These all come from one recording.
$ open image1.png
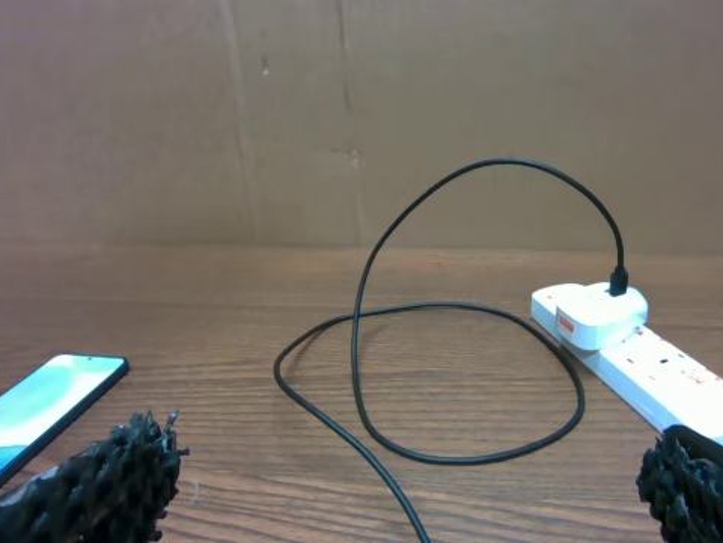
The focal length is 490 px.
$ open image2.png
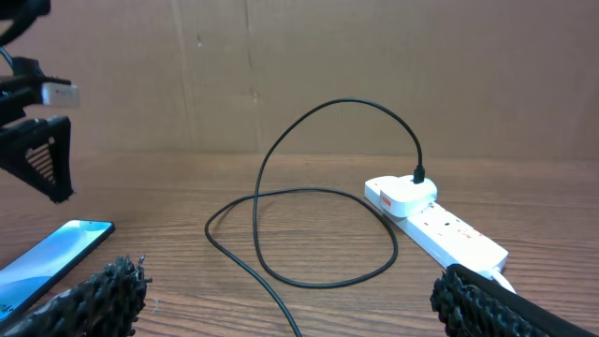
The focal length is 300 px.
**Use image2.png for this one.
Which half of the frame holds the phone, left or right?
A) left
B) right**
A) left

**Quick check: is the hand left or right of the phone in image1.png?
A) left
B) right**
B) right

